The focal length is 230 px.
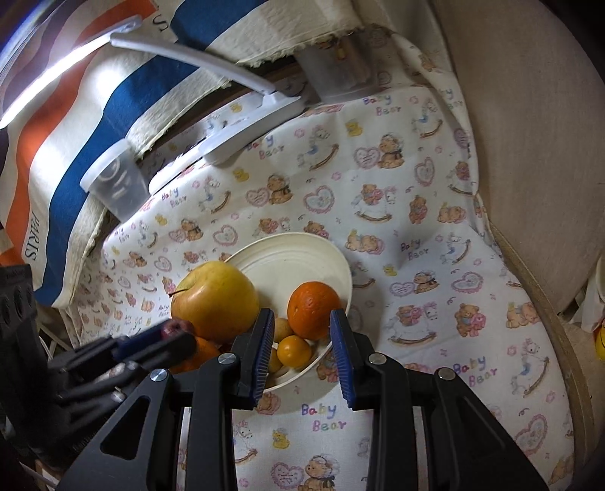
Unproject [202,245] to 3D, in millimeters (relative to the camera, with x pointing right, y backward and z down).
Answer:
(-141, -305, -14)

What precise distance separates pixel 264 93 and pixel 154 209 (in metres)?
0.206

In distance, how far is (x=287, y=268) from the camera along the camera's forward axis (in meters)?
0.272

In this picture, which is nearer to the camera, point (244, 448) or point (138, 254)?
point (244, 448)

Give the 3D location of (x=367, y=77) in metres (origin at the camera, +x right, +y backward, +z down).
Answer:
(0.069, -0.186, -0.189)

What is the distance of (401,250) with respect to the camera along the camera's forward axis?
0.825 ft

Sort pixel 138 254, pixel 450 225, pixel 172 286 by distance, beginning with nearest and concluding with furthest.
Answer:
pixel 450 225, pixel 138 254, pixel 172 286

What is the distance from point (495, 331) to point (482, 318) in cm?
1.9

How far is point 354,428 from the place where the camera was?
0.436 feet

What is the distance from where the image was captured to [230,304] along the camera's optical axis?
19.5 centimetres

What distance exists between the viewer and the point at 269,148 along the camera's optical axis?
223 mm

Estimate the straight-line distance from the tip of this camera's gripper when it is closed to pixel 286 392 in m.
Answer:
0.095

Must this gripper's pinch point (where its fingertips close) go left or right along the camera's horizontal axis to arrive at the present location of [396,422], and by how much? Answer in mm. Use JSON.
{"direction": "right", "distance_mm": 25}

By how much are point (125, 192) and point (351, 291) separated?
334 millimetres

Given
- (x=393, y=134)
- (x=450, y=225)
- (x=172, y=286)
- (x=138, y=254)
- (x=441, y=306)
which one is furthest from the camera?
(x=172, y=286)

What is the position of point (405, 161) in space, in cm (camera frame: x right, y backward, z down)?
(11.0, -21.6, -10.0)

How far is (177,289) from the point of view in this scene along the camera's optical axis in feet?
0.702

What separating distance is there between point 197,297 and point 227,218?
12.5cm

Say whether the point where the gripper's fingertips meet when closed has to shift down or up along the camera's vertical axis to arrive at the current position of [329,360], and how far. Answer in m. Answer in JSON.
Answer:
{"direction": "down", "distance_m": 0.053}

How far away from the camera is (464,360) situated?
140 millimetres

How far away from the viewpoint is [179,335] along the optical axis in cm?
12.8

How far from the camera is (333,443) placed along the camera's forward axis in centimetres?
13.0

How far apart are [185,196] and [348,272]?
0.209m

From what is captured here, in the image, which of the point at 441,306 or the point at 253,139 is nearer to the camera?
the point at 441,306

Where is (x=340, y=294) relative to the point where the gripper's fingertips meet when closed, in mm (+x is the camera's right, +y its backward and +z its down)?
(33, -79, -1)

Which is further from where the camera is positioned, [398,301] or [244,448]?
[398,301]

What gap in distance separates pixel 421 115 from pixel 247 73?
19.5cm
